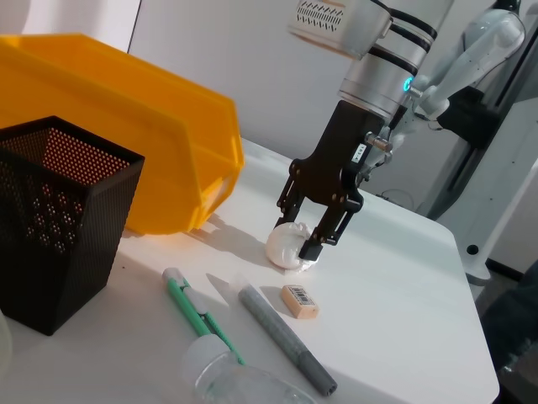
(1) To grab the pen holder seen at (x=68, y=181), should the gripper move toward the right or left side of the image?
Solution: left
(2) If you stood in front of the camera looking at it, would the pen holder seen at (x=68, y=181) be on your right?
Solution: yes
